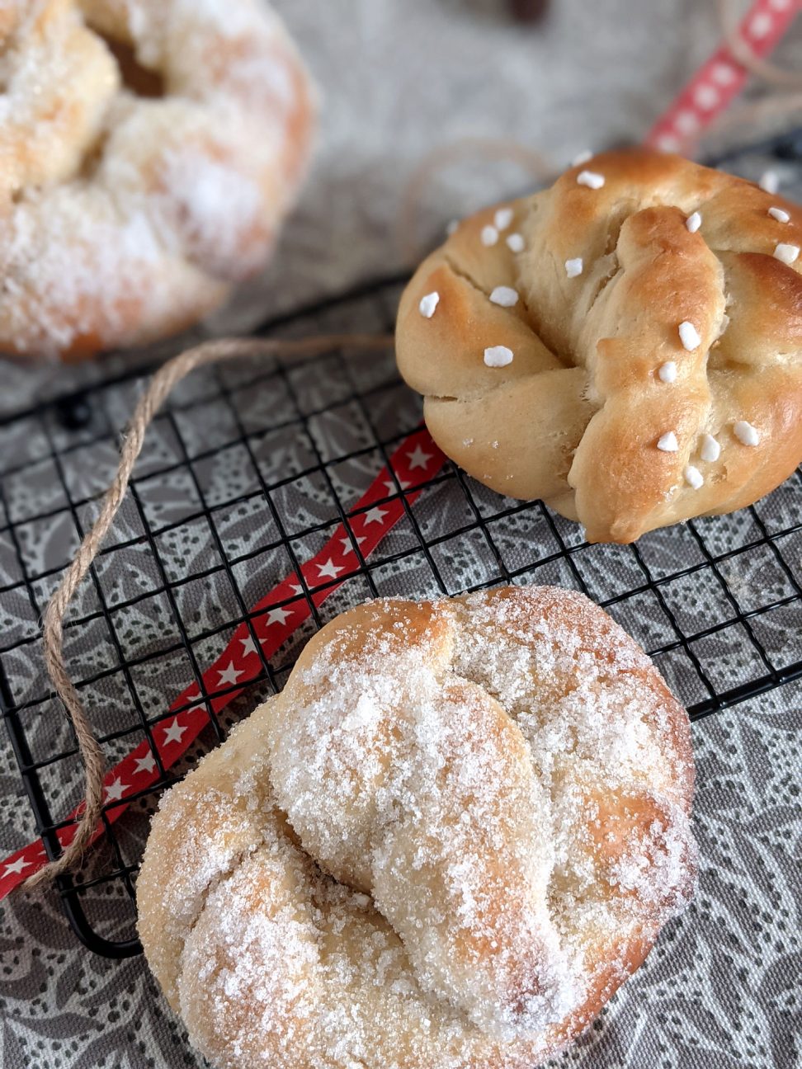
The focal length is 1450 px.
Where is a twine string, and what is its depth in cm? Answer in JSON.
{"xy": [101, 530], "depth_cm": 32.2}
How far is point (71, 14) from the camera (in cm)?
34.7
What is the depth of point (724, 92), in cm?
40.5
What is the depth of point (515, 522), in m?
0.340
